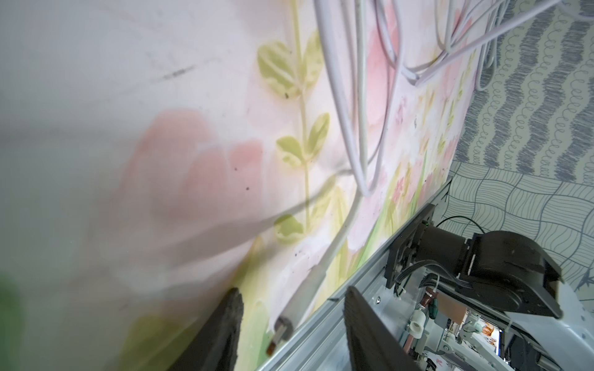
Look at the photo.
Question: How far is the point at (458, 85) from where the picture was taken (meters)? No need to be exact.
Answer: 0.32 meters.

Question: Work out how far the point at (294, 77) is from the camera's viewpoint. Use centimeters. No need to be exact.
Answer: 9 centimeters.

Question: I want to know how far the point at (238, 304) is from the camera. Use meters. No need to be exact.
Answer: 0.09 meters.

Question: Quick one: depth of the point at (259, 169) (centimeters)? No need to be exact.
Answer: 9 centimeters.

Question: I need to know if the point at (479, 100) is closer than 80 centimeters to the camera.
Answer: Yes.

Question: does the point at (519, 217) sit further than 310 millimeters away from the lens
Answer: Yes.

